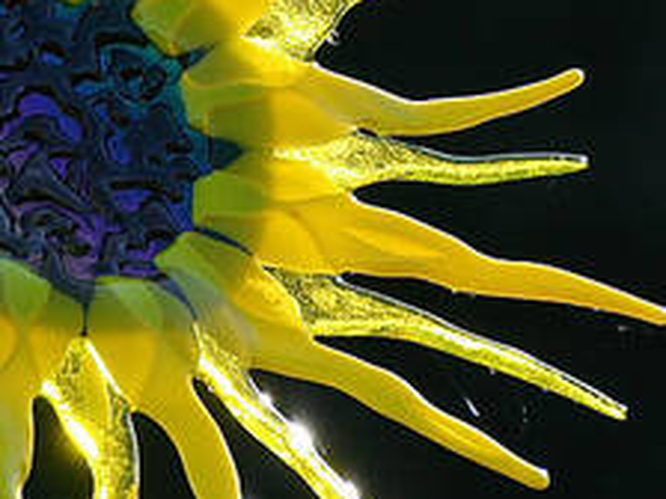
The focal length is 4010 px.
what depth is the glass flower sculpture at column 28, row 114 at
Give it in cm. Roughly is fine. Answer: About 92 centimetres.
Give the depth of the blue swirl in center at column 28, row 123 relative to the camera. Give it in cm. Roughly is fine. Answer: About 92 centimetres.
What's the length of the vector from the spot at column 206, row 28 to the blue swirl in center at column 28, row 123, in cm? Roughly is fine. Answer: About 5 centimetres.
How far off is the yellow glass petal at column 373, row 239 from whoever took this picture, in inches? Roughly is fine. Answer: About 37 inches.
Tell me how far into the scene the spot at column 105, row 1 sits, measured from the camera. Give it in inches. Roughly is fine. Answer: About 36 inches.
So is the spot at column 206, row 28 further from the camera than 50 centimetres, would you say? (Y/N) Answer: Y.
